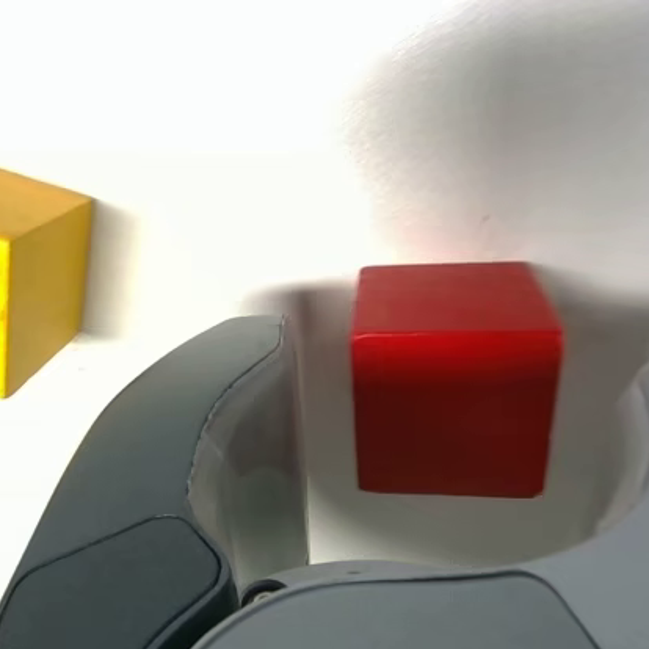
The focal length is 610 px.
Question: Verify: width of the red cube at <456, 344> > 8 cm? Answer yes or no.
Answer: no

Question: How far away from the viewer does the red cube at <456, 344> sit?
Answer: The depth is 11.0 cm.

